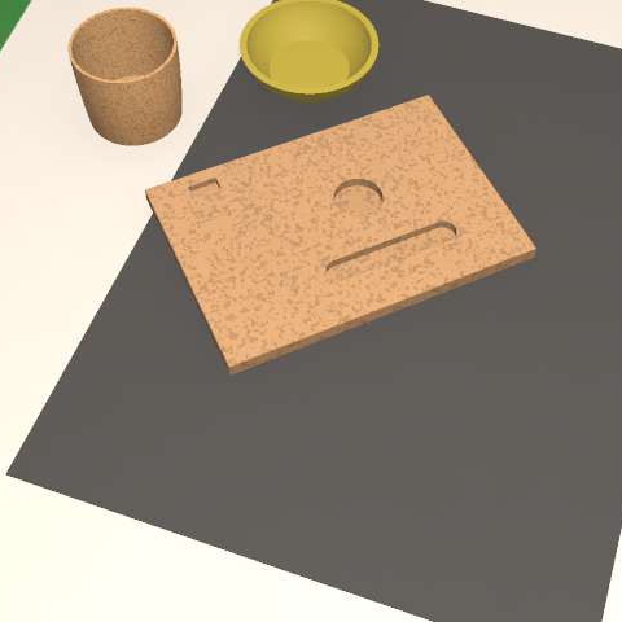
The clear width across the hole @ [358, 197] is 0.03 m.
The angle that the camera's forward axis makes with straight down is 33 deg.
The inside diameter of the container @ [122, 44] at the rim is 0.06 m.
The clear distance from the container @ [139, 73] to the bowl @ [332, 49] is 0.04 m.
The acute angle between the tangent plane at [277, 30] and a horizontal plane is 55 deg.
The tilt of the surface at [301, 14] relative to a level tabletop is 60 deg.
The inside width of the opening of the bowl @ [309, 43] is 0.07 m.
